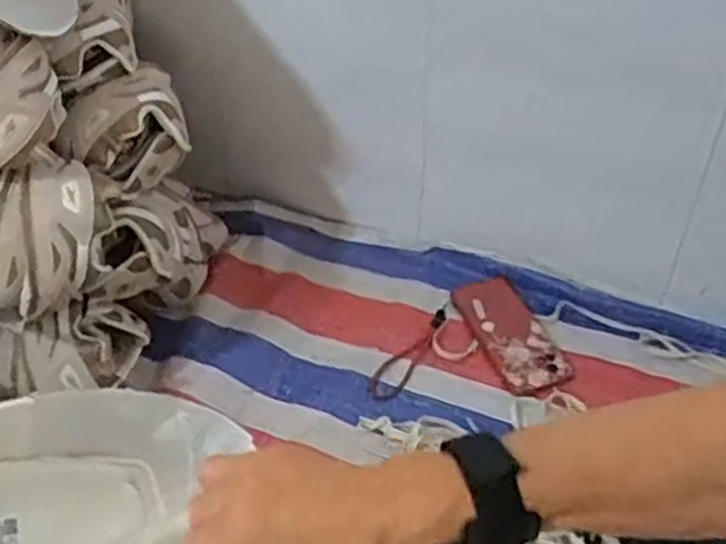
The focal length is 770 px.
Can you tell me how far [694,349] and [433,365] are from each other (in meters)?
0.283

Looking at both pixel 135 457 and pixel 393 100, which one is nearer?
pixel 135 457

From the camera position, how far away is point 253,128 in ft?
3.205

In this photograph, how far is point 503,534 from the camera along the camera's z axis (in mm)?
398

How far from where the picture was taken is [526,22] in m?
0.778

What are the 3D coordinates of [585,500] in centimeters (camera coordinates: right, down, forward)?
(9.9, 10.2, 39.2)

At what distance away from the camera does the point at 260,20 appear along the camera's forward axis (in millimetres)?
922

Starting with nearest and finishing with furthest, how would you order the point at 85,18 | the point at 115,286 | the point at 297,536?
the point at 297,536 → the point at 85,18 → the point at 115,286

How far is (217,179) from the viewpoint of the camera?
43.70 inches

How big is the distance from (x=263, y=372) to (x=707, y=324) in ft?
1.644

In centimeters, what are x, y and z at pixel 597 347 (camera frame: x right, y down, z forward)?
(26.1, 8.0, 94.8)

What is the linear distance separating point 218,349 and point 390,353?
0.206m

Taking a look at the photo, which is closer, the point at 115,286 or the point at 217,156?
the point at 115,286

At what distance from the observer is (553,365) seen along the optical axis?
934 mm

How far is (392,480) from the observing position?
0.394 metres

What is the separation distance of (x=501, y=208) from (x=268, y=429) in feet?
1.310

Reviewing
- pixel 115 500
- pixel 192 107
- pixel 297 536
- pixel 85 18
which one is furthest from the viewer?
pixel 192 107

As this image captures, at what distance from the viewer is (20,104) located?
667 millimetres

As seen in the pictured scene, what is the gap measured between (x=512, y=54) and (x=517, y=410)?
15.05 inches

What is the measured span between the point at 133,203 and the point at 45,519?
1.325 ft

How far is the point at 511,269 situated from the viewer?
1001mm

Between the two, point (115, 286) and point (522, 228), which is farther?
point (522, 228)

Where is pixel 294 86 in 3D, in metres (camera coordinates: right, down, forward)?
(-0.085, -0.230, 0.935)
